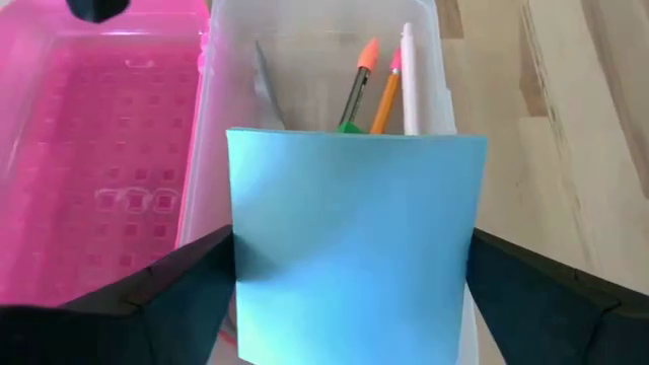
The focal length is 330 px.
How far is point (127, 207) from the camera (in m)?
0.177
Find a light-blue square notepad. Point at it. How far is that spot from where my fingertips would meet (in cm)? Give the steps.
Where the fingertips would meet: at (357, 243), depth ≈ 11.0 cm
Light-blue square notepad: at (355, 203), depth ≈ 8.3 cm
Ahead = object depth − fingertip depth = 8.3 − 11.0 = -2.7 cm
Right of the fingertips ≈ -0.3 cm
Down from the fingertips ≈ -1.5 cm
Distance = √(ahead² + right² + down²) = √((-2.7)² + (-0.3)² + (-1.5)²) = 3.1 cm
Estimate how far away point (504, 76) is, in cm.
20.3
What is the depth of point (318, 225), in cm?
8.5
